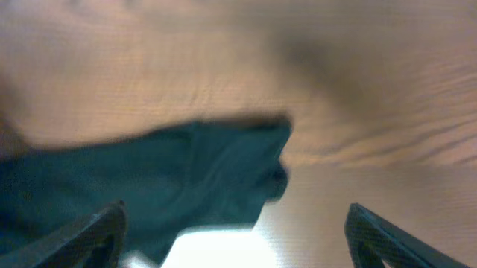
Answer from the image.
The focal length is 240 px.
How far to the side of the end effector does the black fabric located at [194, 175] lie? Tell me briefly.
Best guess: 56 millimeters left.
How much more forward travel do the fingers need to be level with the black fabric located at [194, 175]? Tell me briefly.
Approx. 197 millimeters.
